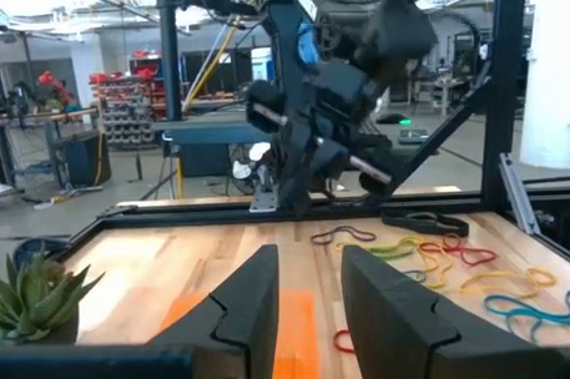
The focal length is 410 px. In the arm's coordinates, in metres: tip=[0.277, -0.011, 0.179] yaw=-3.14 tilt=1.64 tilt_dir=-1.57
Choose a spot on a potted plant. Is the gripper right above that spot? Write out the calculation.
Potted plant: at (19, 312)
Going straight down, the gripper lands: below the picture
Error right in the picture: about -0.228 m
Error up in the picture: about 0.190 m
Picture right, in the arm's axes = (cos(yaw), sin(yaw)) = (cos(-3.14), sin(-3.14)) = (-1.000, -0.002)
Picture up, in the arm's axes = (-sin(yaw), cos(yaw)) = (0.002, -1.000)
Move = error right * picture right + error up * picture up = -0.228 * (-1.000, -0.002) + 0.190 * (0.002, -1.000) = (0.228, -0.190) m
New position = tip + move = (0.277, -0.011) + (0.228, -0.190) = (0.505, -0.201) m
Length of the move = sqrt(0.228^2 + (-0.190)^2) = 0.297 m
Lined up (within 0.02 m)? 0.297 >= 0.02, so no
